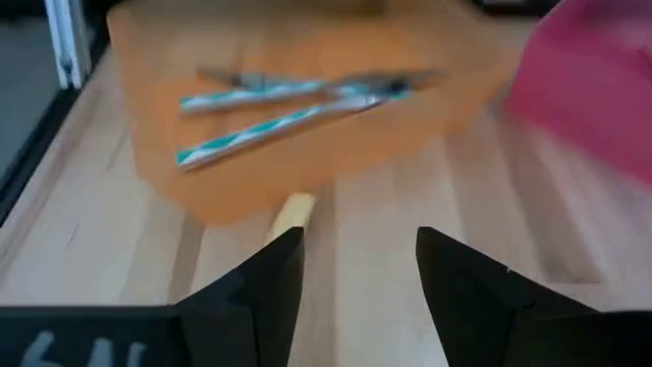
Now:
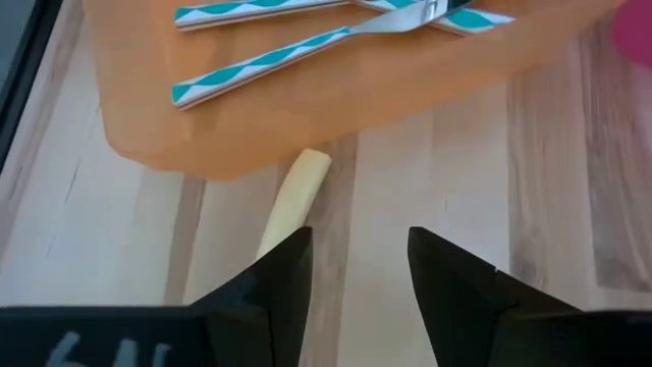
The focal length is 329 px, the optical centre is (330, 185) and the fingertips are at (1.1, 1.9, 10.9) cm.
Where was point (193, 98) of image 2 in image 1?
[194, 159]
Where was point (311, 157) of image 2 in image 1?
[299, 197]
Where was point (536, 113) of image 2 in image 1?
[468, 164]
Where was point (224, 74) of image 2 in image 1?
[222, 141]
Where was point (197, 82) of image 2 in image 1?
[197, 147]
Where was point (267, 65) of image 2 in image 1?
[257, 134]
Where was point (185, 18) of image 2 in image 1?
[189, 103]
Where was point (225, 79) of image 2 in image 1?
[223, 143]
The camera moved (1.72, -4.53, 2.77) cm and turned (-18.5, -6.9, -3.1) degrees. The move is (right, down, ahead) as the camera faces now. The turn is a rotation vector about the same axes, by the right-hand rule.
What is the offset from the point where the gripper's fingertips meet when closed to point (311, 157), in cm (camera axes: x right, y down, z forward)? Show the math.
Match in image 1: (299, 197)
Lens distortion: small
Without the rotation = (299, 197) rotated by (18.5, 6.9, 3.1) degrees = (341, 88)
Parallax in y = 88 - 157 = -69 px
Pixels from centre = 88 - 185 = -97 px
Depth = (focal length × move down - pixels from centre × move ahead) / parallax = (329 × (-4.53) - (-97) × 2.77) / (-69) = (-1490.37 - (-268.69)) / (-69) = -1221.68 / (-69) = 17.7 cm
Right of the camera = (x - centre x) × depth / focal length = (311 - 330) × 17.7 / 329 = -1.0 cm
Down from the camera = (y - centre y) × depth / focal length = (157 - 185) × 17.7 / 329 = -1.5 cm
From the fingertips = (right, down, depth) - fingertips = (-1.0, -1.5, 17.7) - (1.1, 1.9, 10.9) = (-2.1, -3.4, 6.8) cm
Between the fingers? no
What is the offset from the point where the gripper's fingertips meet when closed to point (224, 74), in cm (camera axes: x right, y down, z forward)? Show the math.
Match in image 1: (222, 141)
Lens distortion: small
Without the rotation = (222, 141) rotated by (18.5, 6.9, 3.1) degrees = (262, 22)
Parallax in y = 22 - 74 = -52 px
Pixels from centre = 22 - 185 = -163 px
Depth = (focal length × move down - pixels from centre × move ahead) / parallax = (329 × (-4.53) - (-163) × 2.77) / (-52) = (-1490.37 - (-451.51)) / (-52) = -1038.86 / (-52) = 20.0 cm
Right of the camera = (x - centre x) × depth / focal length = (224 - 330) × 20.0 / 329 = -6.4 cm
Down from the camera = (y - centre y) × depth / focal length = (74 - 185) × 20.0 / 329 = -6.7 cm
From the fingertips = (right, down, depth) - fingertips = (-6.4, -6.7, 20.0) - (1.1, 1.9, 10.9) = (-7.5, -8.6, 9.1) cm
Between the fingers? no
